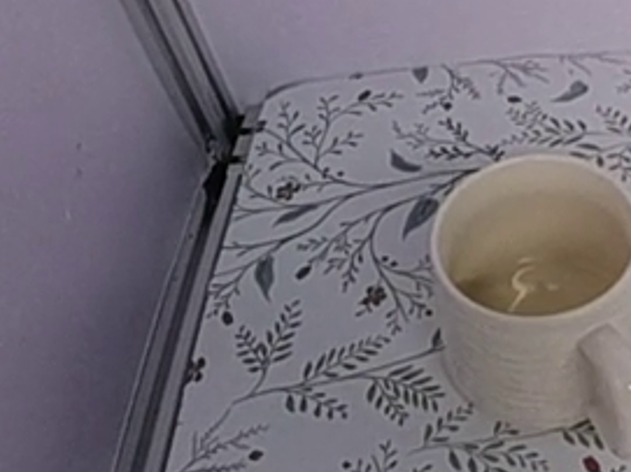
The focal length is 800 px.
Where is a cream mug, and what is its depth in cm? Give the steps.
Pixel: (536, 236)
Edges: (530, 156), (550, 427)
Apparent size = √((550 - 530)² + (427 - 156)²) = 272 px
True size ≈ 12.2 cm
Distance = focal length · true size / apparent size = 800 · 12.2 / 272 = 35.9 cm
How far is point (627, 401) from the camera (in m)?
0.290
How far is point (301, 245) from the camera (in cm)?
46.2
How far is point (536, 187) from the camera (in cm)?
35.6
